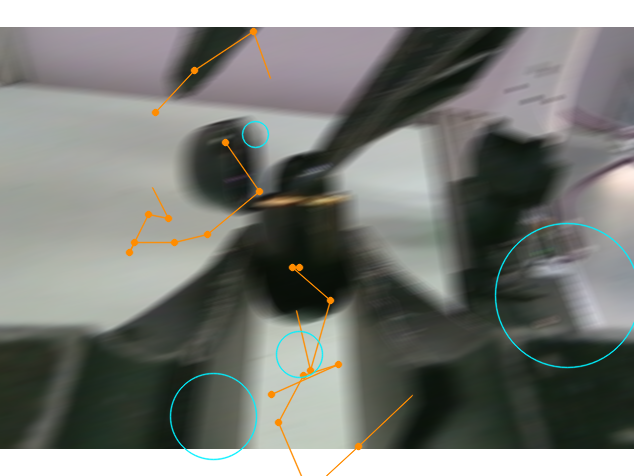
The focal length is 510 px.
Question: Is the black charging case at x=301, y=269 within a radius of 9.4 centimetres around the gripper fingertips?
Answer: yes

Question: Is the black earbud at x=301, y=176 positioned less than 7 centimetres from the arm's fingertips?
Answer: yes

